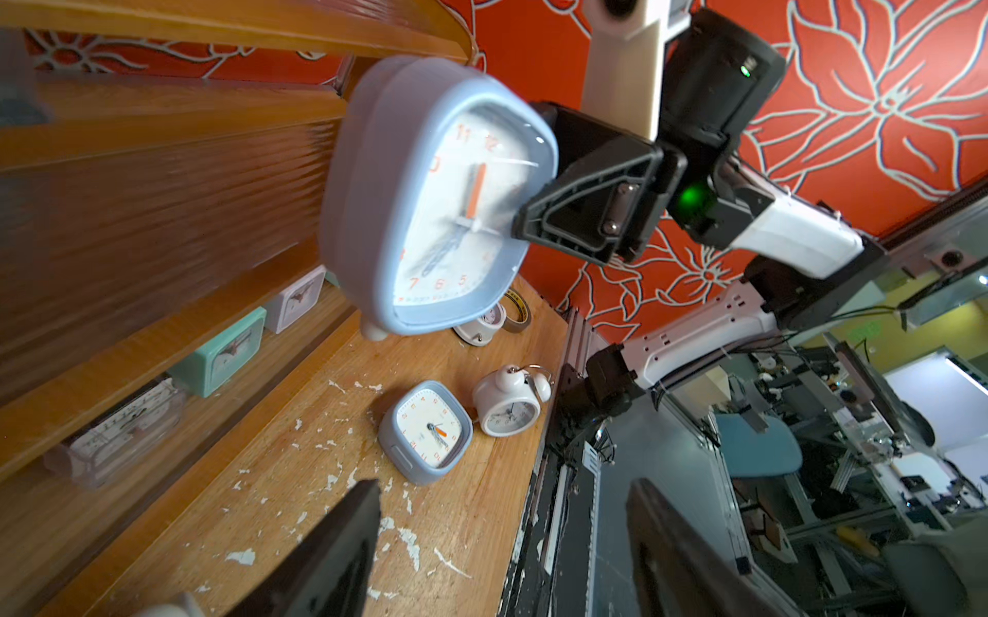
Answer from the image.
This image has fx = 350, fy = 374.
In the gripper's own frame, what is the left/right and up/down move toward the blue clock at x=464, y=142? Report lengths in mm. Left 13 millimetres and up 78 millimetres.
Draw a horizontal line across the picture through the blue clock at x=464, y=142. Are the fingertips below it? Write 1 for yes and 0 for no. 1.
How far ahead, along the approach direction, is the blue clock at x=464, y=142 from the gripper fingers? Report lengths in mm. About 79 millimetres.
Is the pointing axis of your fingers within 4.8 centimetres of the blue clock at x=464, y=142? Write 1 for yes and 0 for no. 0
